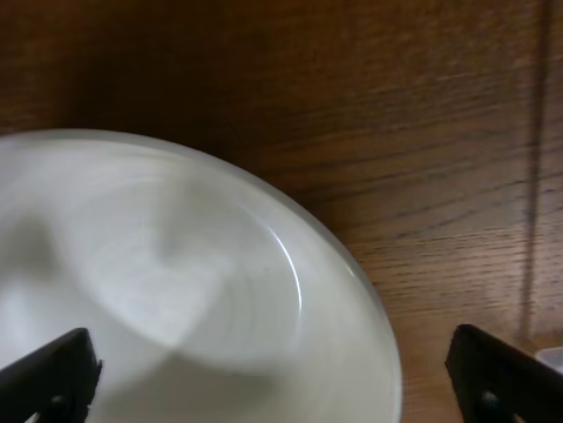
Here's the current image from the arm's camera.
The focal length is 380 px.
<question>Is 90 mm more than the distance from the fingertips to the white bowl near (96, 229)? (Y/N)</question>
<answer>Y</answer>
